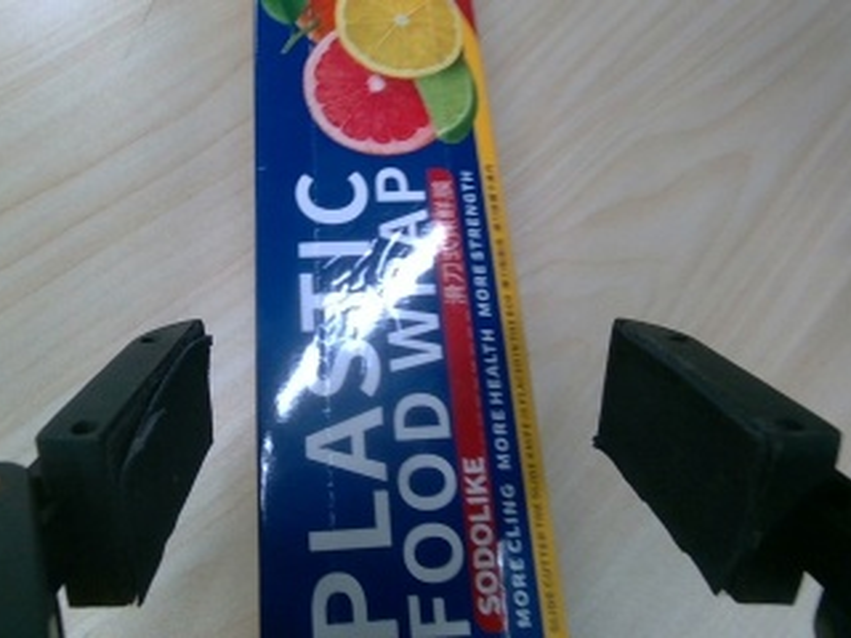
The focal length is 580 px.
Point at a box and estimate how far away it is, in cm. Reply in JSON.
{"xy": [408, 535], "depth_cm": 9.5}
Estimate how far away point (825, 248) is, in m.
0.188
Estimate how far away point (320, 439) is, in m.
0.099
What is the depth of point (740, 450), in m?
0.067
